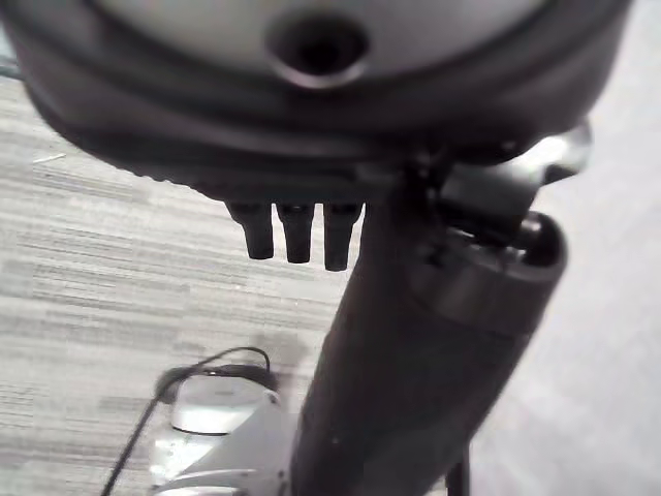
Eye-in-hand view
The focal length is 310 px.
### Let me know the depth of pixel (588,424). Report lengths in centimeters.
39.1 centimeters

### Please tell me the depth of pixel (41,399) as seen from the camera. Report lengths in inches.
22.6 inches

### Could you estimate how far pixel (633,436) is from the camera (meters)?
0.339 meters

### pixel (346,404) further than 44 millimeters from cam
yep

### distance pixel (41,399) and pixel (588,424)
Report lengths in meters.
0.893 meters

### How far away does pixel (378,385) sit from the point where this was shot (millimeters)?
77 millimeters

